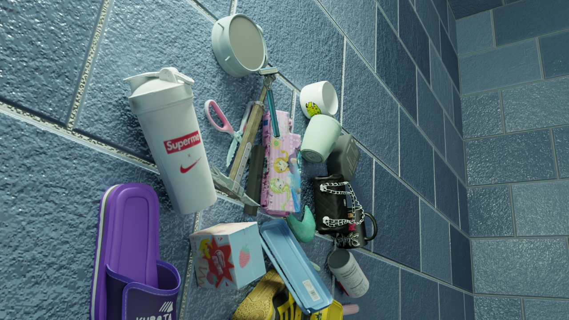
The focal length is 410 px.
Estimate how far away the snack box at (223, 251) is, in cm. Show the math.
Edge pixels: (192, 255), (263, 255)
Real size ≈ 11.9 cm
Apparent size = 263 - 192 = 71 px
Distance from the camera = focal length · real size / apparent size = 410 · 11.9 / 71 = 68.7 cm
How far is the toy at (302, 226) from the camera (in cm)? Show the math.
Edge pixels: (292, 214), (309, 242)
Real size ≈ 7.7 cm
Apparent size = √((309 - 292)² + (242 - 214)²) = 33 px
Distance from the camera = focal length · real size / apparent size = 410 · 7.7 / 33 = 95.7 cm
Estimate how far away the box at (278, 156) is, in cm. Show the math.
Edge pixels: (280, 110), (279, 216)
Real size ≈ 22.9 cm
Apparent size = √((280 - 279)² + (216 - 110)²) = 106 px
Distance from the camera = focal length · real size / apparent size = 410 · 22.9 / 106 = 88.6 cm
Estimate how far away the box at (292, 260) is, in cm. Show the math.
Edge pixels: (265, 221), (320, 310)
Real size ≈ 20.0 cm
Apparent size = √((320 - 265)² + (310 - 221)²) = 105 px
Distance from the camera = focal length · real size / apparent size = 410 · 20.0 / 105 = 78.1 cm
